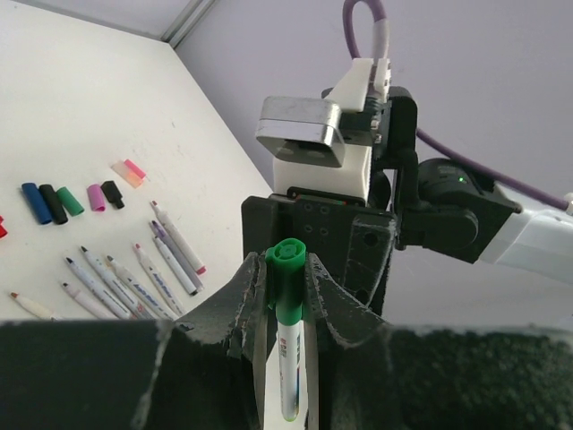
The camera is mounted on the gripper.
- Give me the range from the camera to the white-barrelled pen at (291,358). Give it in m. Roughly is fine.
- Approximately 0.17 m.
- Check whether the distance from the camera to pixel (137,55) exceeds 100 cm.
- No.
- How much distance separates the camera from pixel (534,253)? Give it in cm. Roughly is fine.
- Approximately 27 cm.
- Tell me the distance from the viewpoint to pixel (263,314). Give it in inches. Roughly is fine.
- Approximately 5 in.
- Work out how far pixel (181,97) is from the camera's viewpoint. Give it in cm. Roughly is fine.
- Approximately 65 cm.
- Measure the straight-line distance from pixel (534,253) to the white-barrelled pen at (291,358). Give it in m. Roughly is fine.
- Approximately 0.22 m.
